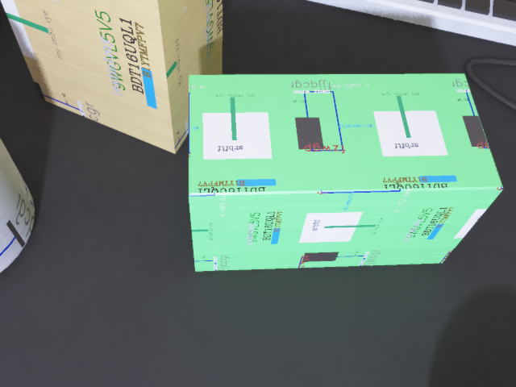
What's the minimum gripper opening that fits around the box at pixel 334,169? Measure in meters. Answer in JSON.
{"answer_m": 0.130}

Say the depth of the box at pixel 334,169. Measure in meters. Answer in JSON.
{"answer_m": 0.234}

